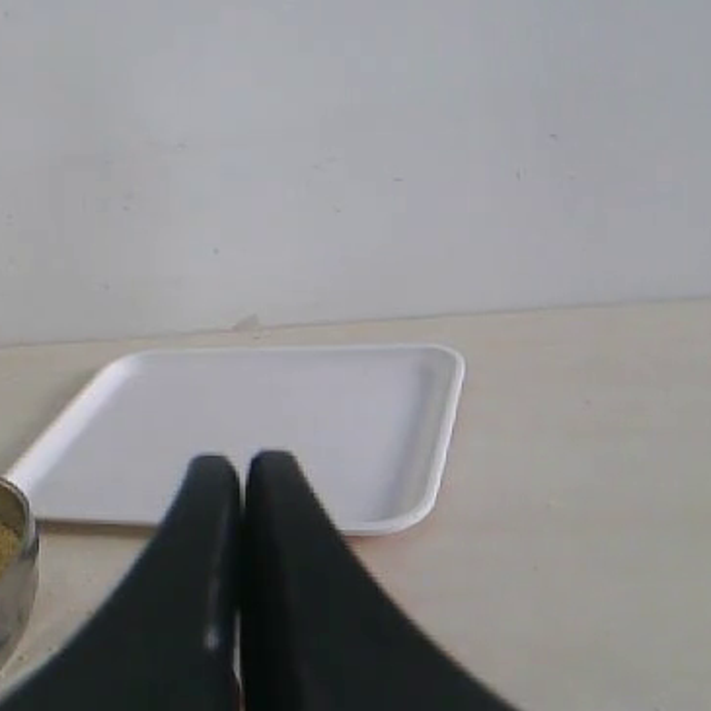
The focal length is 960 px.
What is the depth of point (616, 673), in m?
0.373
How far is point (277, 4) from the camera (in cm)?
61.7
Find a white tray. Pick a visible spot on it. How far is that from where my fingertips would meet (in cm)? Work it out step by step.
Where the fingertips would meet: at (243, 519), depth ≈ 12.0 cm
White tray: at (361, 413), depth ≈ 58.6 cm
Ahead = object depth - fingertip depth = 58.6 - 12.0 = 46.6 cm
Right of the fingertips ≈ 7.0 cm
Down from the fingertips ≈ 6.0 cm
Straight-line distance = sqrt(ahead^2 + right^2 + down^2) = sqrt(46.6^2 + 7.0^2 + 6.0^2) = 47.5 cm
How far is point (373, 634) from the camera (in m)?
0.078
